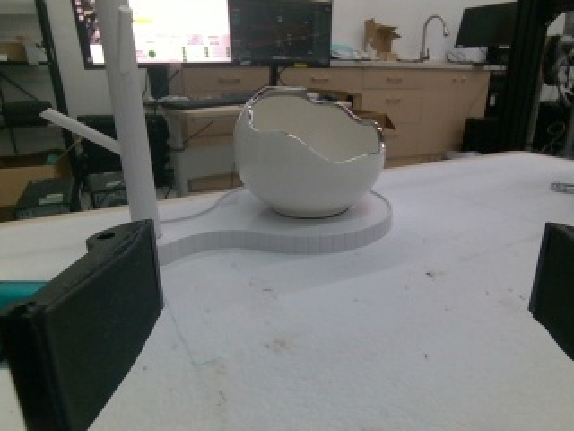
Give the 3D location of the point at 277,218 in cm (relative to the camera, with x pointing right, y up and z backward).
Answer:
(-0.8, -0.2, -34.3)

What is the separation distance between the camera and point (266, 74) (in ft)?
8.264

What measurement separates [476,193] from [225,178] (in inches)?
62.58

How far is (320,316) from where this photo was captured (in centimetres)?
22.7

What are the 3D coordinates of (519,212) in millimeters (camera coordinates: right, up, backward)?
(241, 3, -389)

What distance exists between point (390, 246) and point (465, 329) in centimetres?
11.1

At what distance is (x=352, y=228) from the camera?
320 mm

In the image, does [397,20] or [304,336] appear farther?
[397,20]

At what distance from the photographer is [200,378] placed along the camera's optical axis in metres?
0.185

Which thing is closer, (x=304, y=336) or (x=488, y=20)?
(x=304, y=336)

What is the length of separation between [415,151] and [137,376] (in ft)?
10.747

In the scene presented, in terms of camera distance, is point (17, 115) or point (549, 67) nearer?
point (17, 115)

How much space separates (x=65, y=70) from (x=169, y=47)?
59.00 inches

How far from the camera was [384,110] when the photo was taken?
2.937 meters

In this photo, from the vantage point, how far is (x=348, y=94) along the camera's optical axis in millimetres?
2641

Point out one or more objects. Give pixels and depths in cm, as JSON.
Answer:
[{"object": "white eggshell-shaped bowl", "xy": [309, 151], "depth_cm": 29.2}, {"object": "matt white stand", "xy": [286, 227], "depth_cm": 32.2}]

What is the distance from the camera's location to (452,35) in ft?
10.438

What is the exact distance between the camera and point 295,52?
1862 mm
